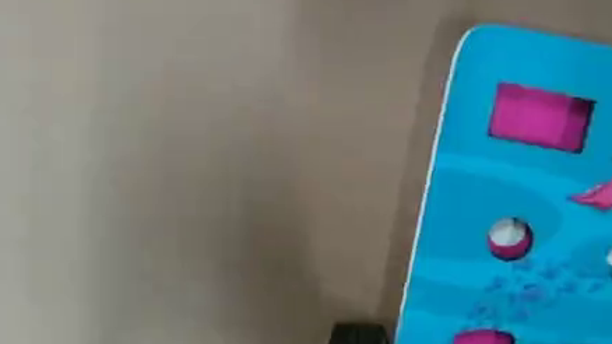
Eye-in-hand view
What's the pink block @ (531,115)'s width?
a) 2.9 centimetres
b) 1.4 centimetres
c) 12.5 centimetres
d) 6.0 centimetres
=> b
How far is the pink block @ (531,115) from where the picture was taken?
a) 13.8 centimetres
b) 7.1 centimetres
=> a
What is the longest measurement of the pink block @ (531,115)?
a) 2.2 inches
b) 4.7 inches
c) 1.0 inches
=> c
